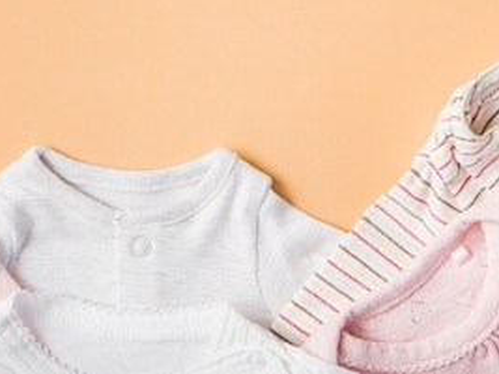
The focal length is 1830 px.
Prompt: Report the depth value at the collar of onesie near (129, 187). Answer in metres.
Response: From the lens, the collar of onesie near (129, 187) is about 0.988 m away.

